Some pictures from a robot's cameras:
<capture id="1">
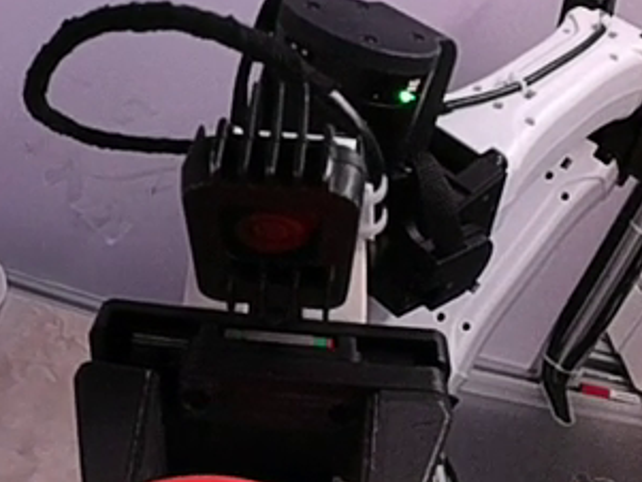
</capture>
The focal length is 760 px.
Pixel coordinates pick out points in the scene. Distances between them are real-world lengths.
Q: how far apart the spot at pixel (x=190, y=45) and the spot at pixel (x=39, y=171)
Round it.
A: 19 centimeters
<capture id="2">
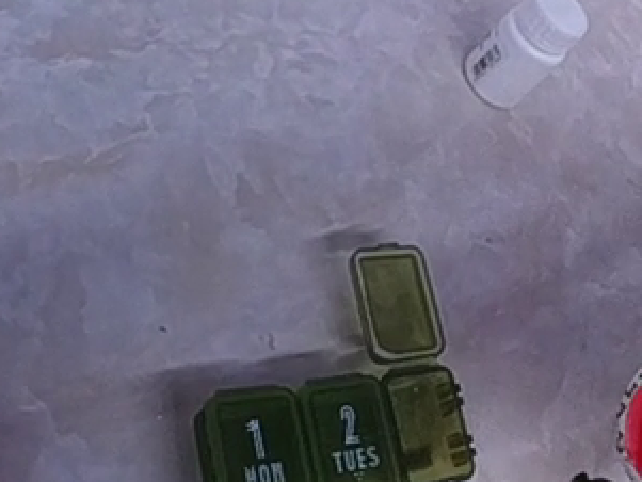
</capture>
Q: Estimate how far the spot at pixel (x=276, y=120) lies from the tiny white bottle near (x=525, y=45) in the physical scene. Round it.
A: 11 centimeters
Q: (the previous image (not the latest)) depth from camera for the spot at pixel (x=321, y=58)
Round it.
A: 23 centimeters
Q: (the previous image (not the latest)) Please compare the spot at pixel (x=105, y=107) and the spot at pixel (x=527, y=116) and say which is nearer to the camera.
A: the spot at pixel (x=527, y=116)
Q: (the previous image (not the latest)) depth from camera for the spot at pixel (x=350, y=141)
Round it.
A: 16 centimeters
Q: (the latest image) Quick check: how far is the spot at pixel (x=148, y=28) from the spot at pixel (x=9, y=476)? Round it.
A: 18 centimeters
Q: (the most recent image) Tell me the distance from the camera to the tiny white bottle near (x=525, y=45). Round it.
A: 31 centimeters
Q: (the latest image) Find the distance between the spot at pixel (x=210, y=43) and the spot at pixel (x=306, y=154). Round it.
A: 6 centimeters
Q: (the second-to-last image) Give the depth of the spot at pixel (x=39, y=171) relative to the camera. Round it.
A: 67 centimeters
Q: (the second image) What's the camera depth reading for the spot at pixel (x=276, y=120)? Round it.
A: 29 centimeters
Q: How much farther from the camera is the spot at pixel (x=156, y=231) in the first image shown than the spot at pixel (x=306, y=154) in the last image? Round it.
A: 42 centimeters
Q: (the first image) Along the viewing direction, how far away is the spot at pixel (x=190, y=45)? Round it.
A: 61 centimeters
